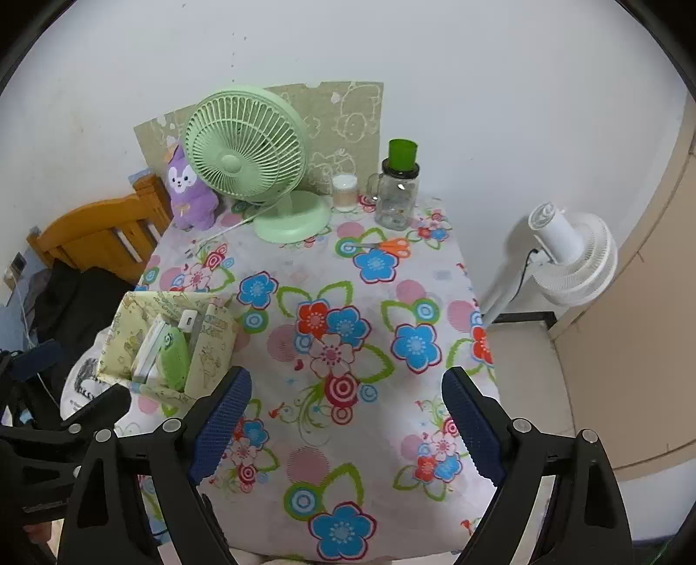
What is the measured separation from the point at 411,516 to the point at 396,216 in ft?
1.694

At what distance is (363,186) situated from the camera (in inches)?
24.51

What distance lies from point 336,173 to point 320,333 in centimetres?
39.5

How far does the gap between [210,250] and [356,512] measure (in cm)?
56.2

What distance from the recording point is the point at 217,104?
0.886 ft

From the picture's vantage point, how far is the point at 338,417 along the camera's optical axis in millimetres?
343

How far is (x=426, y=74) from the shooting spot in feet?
1.253

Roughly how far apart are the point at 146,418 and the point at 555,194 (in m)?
1.128

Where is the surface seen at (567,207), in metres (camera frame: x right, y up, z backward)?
(0.720, 0.293, -0.612)

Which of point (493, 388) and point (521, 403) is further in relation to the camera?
point (521, 403)

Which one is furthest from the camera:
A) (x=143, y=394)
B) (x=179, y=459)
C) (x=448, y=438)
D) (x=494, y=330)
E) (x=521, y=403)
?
(x=494, y=330)

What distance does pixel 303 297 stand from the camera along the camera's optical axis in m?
0.458

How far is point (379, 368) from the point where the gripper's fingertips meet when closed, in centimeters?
26.7

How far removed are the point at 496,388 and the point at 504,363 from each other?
0.965 metres

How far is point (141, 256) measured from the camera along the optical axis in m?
0.732

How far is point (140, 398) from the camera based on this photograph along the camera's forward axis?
1.121 feet

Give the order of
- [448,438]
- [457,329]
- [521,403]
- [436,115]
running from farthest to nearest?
[521,403], [436,115], [457,329], [448,438]

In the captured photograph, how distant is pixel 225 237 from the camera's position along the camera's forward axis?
0.555 m

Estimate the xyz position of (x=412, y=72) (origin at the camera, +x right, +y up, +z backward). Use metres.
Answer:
(0.133, 0.449, -0.382)

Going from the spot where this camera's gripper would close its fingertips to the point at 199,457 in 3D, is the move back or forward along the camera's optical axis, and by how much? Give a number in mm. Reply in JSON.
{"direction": "back", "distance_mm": 66}

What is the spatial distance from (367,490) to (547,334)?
1430 mm

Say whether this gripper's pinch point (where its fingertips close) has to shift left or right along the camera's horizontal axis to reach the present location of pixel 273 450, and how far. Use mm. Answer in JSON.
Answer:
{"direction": "left", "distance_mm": 99}

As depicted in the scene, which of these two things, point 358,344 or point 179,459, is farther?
point 358,344

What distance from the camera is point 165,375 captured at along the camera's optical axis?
1.063 feet

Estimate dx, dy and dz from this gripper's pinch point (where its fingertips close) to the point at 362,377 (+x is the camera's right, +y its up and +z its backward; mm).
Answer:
(23, -79, -246)

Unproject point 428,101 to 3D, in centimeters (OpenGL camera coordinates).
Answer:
(17.4, 41.4, -43.4)

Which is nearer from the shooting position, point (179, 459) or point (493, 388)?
point (179, 459)
